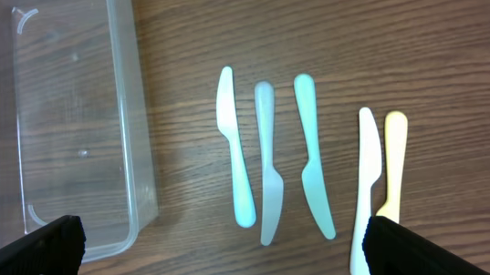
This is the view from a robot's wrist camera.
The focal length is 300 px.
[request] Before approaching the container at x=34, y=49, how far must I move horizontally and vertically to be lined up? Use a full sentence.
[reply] The lateral and vertical move bringing the gripper in line with the container at x=34, y=49 is 23.7 centimetres left and 0.3 centimetres up.
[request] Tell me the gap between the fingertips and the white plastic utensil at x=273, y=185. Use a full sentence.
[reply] The white plastic utensil at x=273, y=185 is located 23.0 centimetres from the end effector's fingertips.
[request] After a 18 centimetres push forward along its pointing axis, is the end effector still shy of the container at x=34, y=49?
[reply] yep
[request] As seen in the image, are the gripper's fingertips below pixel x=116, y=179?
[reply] Yep.
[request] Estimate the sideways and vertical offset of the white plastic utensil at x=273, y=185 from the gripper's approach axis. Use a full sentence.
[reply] To center the white plastic utensil at x=273, y=185 on the tool axis, the gripper moves 5.6 centimetres right and 11.9 centimetres down.
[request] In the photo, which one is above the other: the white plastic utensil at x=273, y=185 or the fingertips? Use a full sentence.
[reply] In the photo, the white plastic utensil at x=273, y=185 is above the fingertips.
